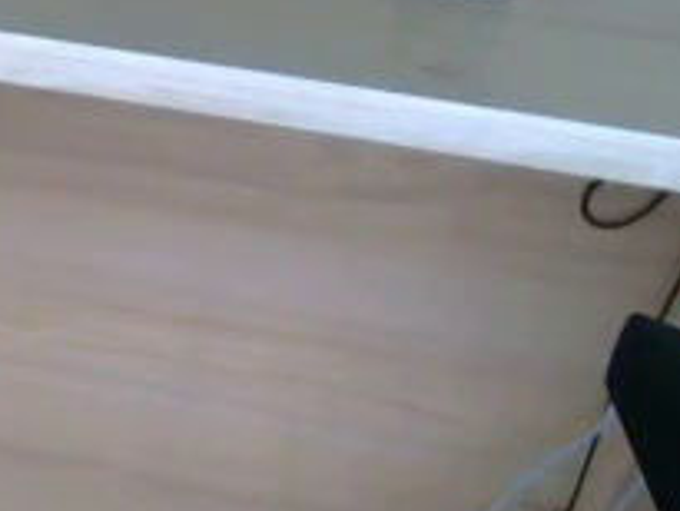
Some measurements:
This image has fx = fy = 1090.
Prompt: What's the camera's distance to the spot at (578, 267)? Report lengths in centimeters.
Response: ~94.6 cm.

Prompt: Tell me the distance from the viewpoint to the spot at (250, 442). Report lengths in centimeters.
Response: ~104.1 cm.

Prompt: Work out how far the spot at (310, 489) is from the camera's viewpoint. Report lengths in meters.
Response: ~1.066 m.

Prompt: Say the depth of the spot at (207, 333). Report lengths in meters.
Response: ~0.979 m.

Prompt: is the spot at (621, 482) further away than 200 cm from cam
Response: No.

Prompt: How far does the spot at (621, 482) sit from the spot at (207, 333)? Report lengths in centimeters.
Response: ~38.7 cm.

